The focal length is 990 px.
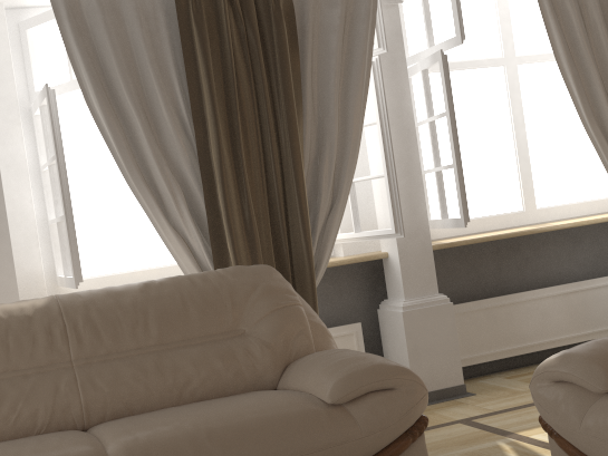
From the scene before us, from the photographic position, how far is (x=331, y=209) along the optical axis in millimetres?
4692

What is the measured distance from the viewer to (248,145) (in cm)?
444

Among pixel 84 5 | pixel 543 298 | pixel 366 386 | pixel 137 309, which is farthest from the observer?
pixel 543 298

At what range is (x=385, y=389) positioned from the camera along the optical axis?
10.6 ft

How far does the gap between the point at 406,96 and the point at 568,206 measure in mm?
1508

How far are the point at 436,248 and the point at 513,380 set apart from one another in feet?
2.77

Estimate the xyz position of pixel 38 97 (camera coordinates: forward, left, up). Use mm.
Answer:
(4628, 1248, 613)

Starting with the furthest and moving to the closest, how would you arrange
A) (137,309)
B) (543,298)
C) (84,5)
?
(543,298), (84,5), (137,309)

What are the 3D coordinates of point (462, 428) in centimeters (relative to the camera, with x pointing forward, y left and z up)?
(449, -72, -91)

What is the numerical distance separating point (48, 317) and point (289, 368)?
0.88m

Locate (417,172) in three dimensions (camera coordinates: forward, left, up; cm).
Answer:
(520, -60, 29)

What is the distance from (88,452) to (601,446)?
147 centimetres

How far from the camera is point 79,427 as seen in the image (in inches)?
133

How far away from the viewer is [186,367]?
11.4 feet

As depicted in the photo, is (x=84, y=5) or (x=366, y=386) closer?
(x=366, y=386)

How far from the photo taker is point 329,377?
10.6 ft

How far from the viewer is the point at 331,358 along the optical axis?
3.40 meters

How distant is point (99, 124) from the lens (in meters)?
4.28

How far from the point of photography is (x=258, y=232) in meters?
4.44

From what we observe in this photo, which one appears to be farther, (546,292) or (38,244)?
(546,292)

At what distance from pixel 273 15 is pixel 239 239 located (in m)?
1.03

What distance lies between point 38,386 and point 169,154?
141 cm

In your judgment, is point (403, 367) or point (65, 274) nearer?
point (403, 367)
